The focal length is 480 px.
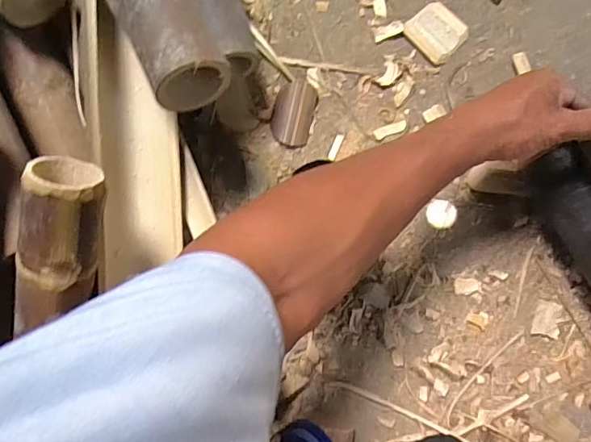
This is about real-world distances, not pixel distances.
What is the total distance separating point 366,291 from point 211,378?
14.56 inches

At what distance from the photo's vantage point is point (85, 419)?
0.382ft

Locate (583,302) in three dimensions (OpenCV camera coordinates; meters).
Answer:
(0.302, 0.085, 0.500)

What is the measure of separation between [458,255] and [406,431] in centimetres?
19.5

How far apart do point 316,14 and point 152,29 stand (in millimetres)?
239

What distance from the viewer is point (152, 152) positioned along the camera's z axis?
46.5cm

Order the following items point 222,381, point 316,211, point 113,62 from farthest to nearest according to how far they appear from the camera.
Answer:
point 113,62 → point 316,211 → point 222,381

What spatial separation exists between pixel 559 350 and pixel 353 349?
0.705 feet

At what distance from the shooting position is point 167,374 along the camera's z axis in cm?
14.7

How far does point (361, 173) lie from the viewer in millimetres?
305

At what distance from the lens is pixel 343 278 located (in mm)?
284

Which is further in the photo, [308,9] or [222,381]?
[308,9]

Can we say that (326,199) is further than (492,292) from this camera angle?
No

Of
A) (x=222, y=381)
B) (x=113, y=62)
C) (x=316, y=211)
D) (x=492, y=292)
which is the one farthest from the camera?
(x=492, y=292)

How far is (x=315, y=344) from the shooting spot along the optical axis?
0.51m

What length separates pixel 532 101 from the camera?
37.0 centimetres

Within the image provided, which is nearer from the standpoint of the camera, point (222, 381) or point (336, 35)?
point (222, 381)

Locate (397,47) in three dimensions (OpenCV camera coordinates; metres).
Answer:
(0.115, -0.196, 0.537)

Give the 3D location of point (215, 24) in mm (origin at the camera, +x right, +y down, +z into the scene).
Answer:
(-75, -184, 447)

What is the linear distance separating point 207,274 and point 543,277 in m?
0.42

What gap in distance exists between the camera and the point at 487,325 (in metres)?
0.51

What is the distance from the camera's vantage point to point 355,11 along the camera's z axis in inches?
21.39

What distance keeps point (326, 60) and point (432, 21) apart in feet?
0.41
